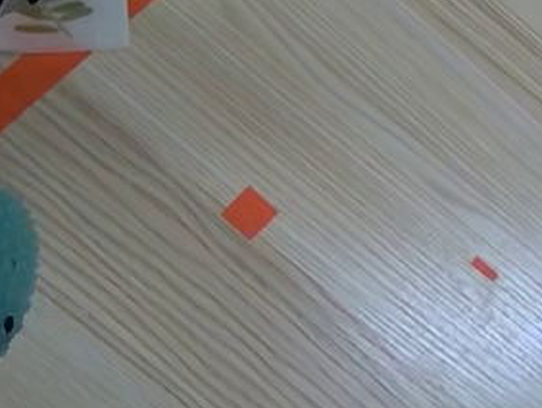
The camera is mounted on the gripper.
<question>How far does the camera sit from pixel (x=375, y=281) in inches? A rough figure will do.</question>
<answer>14</answer>
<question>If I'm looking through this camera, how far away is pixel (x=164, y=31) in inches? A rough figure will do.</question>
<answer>15</answer>
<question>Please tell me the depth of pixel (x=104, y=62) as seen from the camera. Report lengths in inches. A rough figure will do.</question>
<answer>14</answer>
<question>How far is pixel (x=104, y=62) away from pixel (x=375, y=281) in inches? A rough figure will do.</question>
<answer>6</answer>
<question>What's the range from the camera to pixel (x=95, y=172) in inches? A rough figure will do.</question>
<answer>14</answer>
